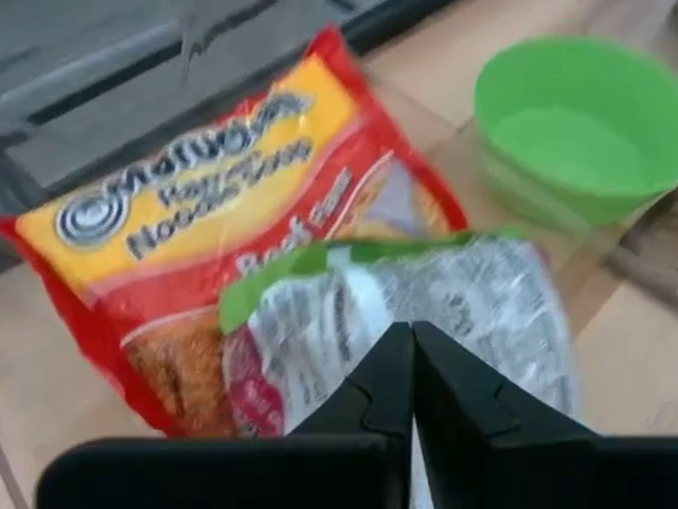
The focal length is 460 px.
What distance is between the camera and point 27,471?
193 mm

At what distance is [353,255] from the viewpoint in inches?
5.20

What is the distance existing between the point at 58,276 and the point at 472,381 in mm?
136

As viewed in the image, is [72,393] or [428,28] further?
[428,28]

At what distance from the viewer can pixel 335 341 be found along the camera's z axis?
0.119 m

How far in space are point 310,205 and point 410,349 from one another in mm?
77

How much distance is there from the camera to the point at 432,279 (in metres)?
0.129

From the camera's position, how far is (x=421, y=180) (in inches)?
6.83

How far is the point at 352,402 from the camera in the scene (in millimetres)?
66

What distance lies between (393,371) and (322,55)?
14.9 cm

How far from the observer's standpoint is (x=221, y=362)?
135 mm

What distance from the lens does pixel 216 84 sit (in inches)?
11.71

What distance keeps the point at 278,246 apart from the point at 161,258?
3.5 centimetres

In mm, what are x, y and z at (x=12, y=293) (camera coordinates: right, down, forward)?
(-161, 19, 236)

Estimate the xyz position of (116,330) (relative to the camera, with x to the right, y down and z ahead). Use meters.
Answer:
(-0.068, 0.023, 0.145)

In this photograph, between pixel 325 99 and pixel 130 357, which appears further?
pixel 325 99

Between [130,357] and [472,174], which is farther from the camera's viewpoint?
[472,174]

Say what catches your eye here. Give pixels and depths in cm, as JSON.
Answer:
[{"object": "red-and-yellow noodle packet", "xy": [188, 242], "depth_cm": 14.5}, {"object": "silver-and-green packet", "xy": [400, 306], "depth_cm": 12.3}]
